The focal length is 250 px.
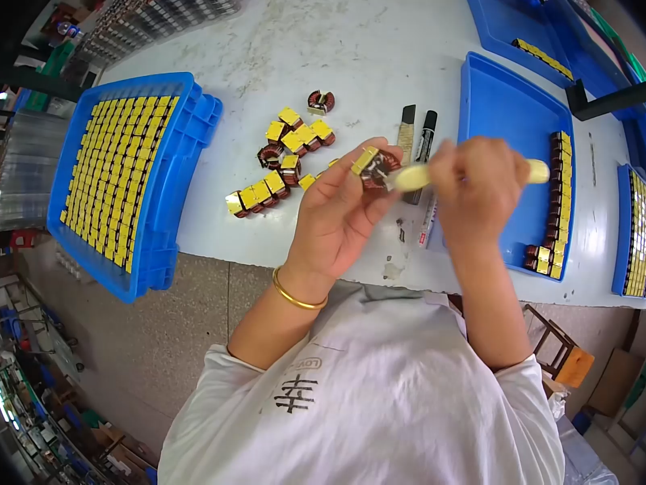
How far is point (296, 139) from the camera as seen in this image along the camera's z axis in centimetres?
28.7

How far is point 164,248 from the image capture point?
1.037 feet

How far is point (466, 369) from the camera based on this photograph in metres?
0.183

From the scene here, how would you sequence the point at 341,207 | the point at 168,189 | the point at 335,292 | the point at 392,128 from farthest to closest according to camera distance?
1. the point at 335,292
2. the point at 392,128
3. the point at 168,189
4. the point at 341,207

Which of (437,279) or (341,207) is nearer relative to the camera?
(341,207)

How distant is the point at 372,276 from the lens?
0.321 m

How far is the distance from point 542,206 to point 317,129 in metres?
0.362

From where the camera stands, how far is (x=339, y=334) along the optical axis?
0.805ft

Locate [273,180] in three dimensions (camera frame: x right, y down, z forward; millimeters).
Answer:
(-60, -76, 292)

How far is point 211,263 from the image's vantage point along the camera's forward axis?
112.2 centimetres

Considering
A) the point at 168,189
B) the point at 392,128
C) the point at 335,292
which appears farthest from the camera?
the point at 335,292

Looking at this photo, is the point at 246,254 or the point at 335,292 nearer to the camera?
the point at 246,254

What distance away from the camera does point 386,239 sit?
316 millimetres

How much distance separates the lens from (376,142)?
185mm

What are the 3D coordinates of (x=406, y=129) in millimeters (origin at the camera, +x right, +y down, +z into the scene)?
(113, -156, 300)

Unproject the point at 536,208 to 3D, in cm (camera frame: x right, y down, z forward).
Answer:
(33.1, -5.8, 27.8)

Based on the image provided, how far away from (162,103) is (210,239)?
0.247 m

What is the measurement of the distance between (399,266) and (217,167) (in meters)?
0.299

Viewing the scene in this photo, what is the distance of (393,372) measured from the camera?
0.196 m

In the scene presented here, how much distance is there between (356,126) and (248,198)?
0.173 metres

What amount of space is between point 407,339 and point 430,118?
28.8cm

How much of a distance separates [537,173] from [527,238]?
0.620 feet

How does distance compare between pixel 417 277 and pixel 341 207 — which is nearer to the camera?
pixel 341 207
